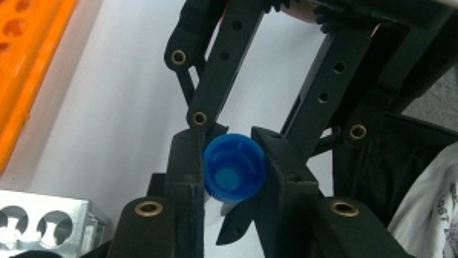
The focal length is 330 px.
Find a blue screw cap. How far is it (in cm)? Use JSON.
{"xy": [235, 169], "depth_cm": 9.5}
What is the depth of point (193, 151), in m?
0.093
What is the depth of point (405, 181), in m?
0.401
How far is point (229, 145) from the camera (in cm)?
9.3
